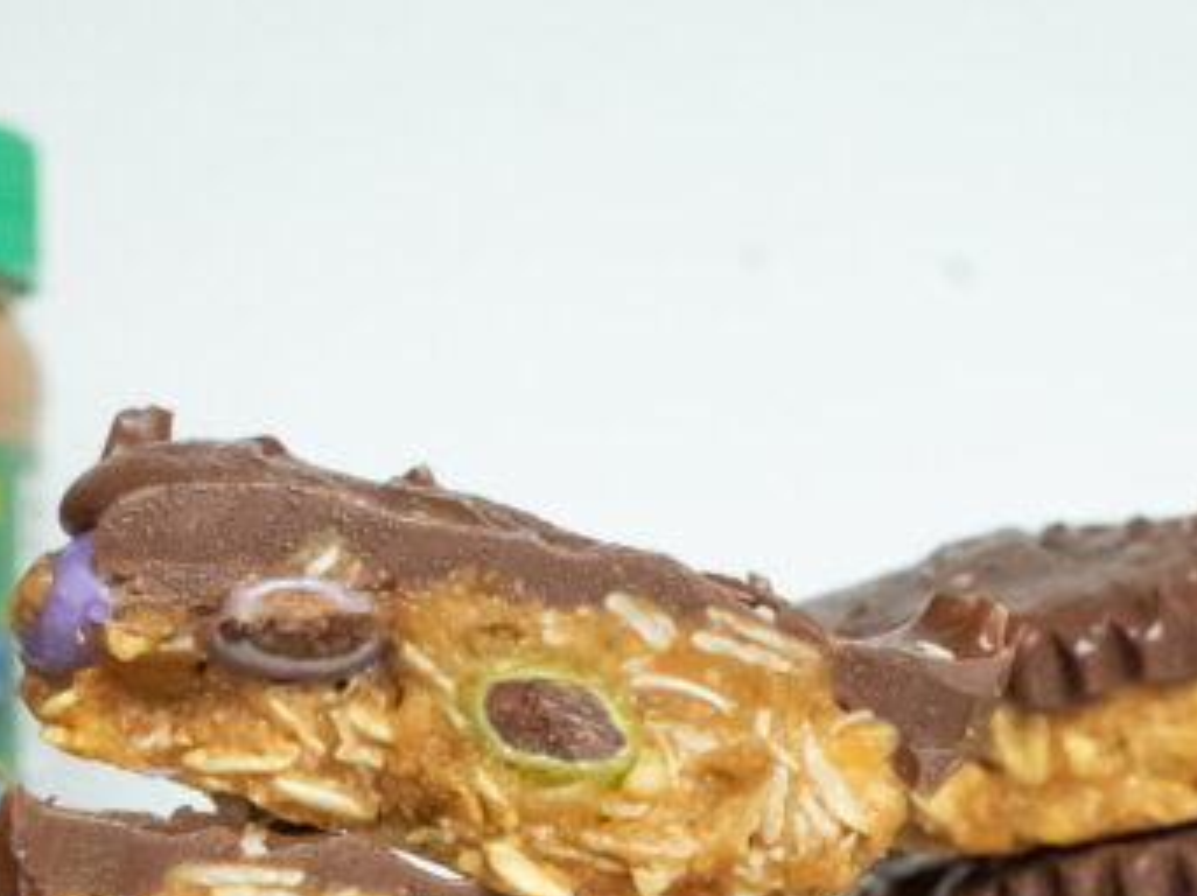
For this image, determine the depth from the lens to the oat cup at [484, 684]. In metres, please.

0.368 m.

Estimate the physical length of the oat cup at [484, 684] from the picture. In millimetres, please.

69 mm.

